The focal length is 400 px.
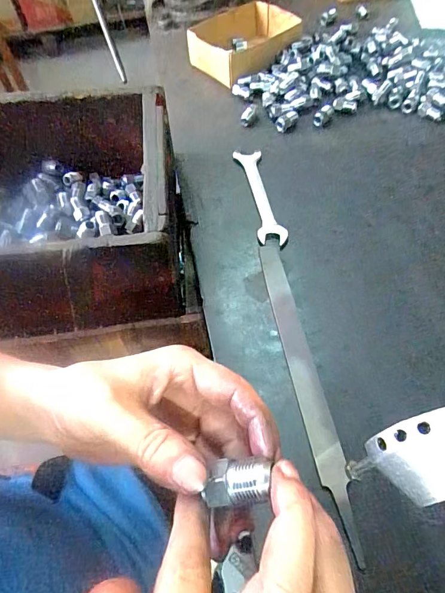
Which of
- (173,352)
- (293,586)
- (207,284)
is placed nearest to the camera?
(293,586)

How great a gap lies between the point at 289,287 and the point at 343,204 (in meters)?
0.141

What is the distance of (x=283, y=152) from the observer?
547 millimetres

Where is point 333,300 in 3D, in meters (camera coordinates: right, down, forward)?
(0.116, 0.004, 0.414)

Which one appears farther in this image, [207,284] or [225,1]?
[225,1]

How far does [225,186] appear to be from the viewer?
0.521m

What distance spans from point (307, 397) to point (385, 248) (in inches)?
8.10

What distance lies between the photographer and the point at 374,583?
0.905 ft

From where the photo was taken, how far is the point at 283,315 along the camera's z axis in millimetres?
401

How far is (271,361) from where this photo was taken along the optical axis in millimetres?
377

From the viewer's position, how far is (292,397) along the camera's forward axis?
355mm

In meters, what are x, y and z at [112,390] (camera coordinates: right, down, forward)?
(-0.052, 0.045, 0.189)

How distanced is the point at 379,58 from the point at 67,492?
30.04 inches

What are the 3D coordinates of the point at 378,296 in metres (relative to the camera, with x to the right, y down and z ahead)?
(0.164, 0.000, 0.417)

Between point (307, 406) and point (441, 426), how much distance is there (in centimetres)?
19.7

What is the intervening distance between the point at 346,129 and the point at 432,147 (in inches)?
4.72

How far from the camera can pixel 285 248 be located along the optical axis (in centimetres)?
45.1

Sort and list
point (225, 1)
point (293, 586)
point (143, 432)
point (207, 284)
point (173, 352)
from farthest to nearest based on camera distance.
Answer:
point (225, 1) > point (207, 284) > point (173, 352) > point (143, 432) > point (293, 586)

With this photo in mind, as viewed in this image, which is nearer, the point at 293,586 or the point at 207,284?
the point at 293,586

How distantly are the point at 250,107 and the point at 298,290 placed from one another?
329mm

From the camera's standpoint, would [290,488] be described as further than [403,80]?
No

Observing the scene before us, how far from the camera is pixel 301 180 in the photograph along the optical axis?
50.2cm

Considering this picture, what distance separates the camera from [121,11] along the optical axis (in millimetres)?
1858
